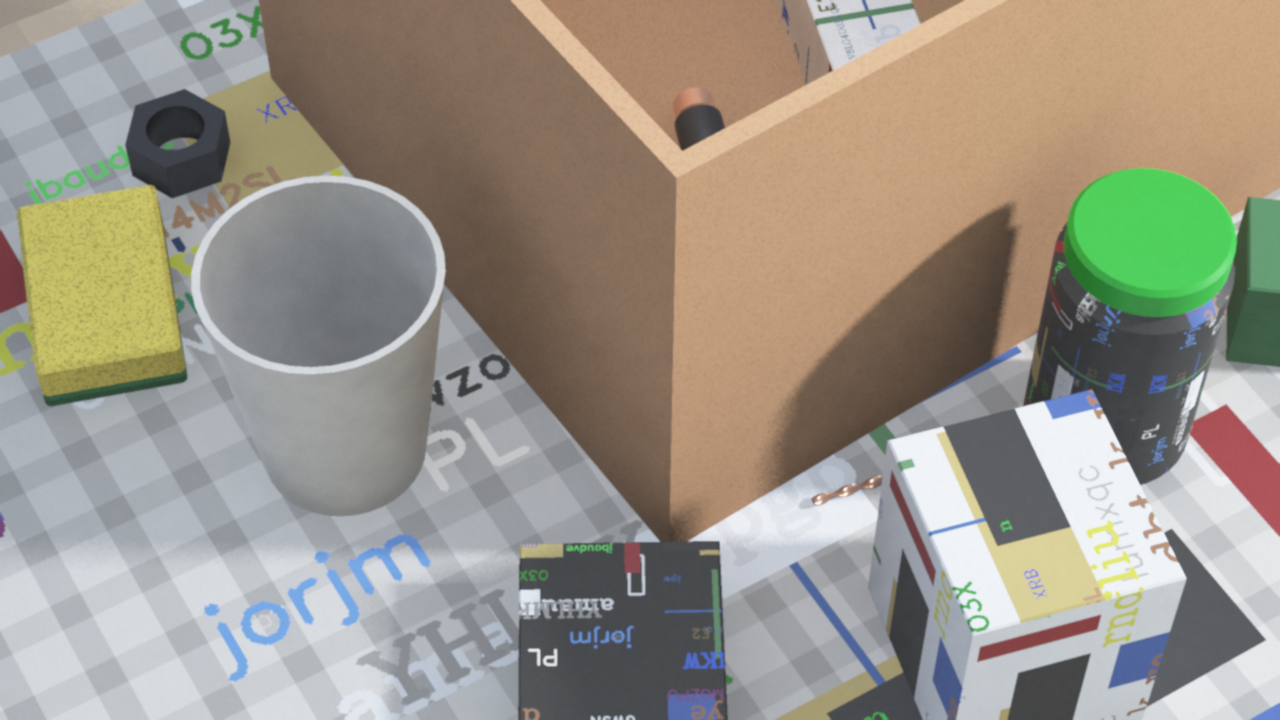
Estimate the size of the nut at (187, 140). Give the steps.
Real span ≈ 4.3 cm
Edges: (129, 160), (227, 127)
Span in the image = √((227 - 129)² + (160 - 127)²) = 103 px
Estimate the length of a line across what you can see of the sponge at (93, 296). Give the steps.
Real span ≈ 5.7 cm
Edges: (28, 307), (172, 284)
Span in the image = √((172 - 28)² + (307 - 284)²) = 146 px
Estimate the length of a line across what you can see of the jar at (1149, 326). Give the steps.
Real span ≈ 6.4 cm
Edges: (1045, 296), (1215, 345)
Span in the image = √((1215 - 1045)² + (345 - 296)²) = 177 px
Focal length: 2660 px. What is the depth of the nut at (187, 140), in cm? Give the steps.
Depth = focal length · real span / span in the image = 2660 · 4.3 / 103 = 111.0 cm
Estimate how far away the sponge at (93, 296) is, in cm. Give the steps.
Depth = focal length · real span / span in the image = 2660 · 5.7 / 146 = 103.8 cm
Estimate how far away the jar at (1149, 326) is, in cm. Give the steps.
Depth = focal length · real span / span in the image = 2660 · 6.4 / 177 = 96.2 cm
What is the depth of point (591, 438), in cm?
103.3
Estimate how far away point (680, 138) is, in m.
1.124
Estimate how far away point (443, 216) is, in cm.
105.7
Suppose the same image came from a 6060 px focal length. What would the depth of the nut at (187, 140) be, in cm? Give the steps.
Depth = focal length · real span / span in the image = 6060 · 4.3 / 103 = 253.0 cm
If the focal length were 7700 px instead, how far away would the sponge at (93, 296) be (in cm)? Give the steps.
Depth = focal length · real span / span in the image = 7700 · 5.7 / 146 = 300.6 cm
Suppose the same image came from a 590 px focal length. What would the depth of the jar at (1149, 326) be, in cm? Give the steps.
Depth = focal length · real span / span in the image = 590 · 6.4 / 177 = 21.3 cm
